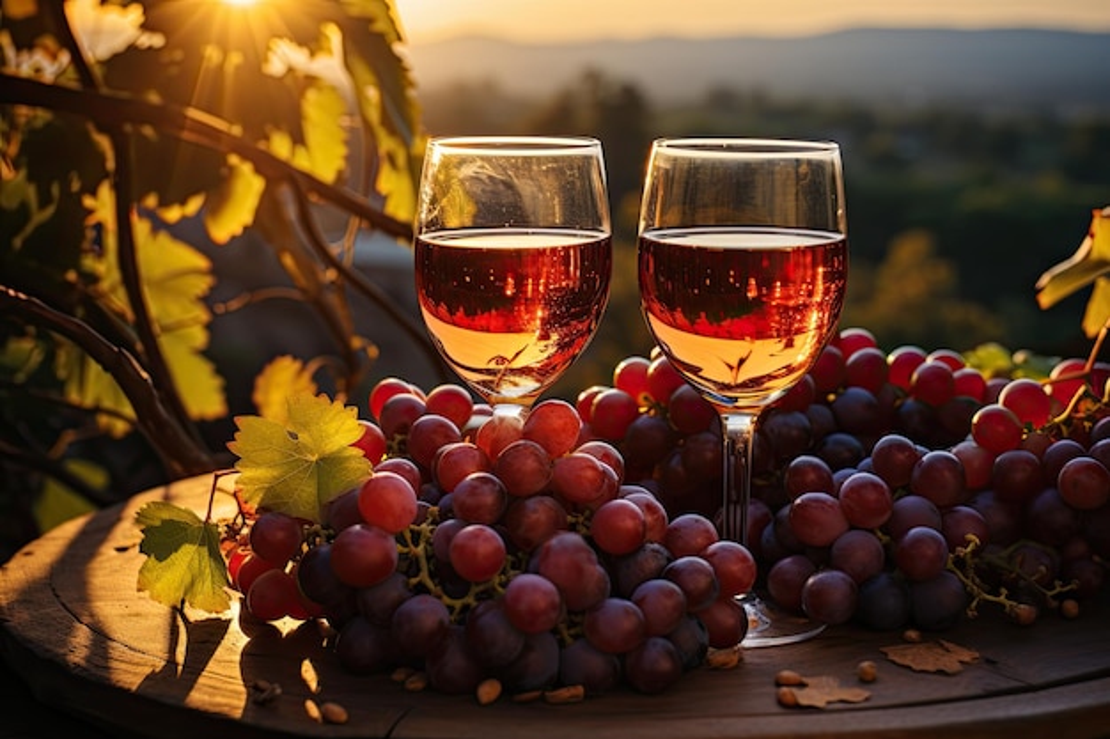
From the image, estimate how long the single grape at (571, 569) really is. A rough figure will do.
Roughly 1 inch

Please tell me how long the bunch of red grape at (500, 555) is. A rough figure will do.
Roughly 7 inches

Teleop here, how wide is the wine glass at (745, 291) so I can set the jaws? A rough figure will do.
Roughly 3 inches

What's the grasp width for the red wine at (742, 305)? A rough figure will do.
Roughly 3 inches

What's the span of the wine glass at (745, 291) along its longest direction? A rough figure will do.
Roughly 7 inches

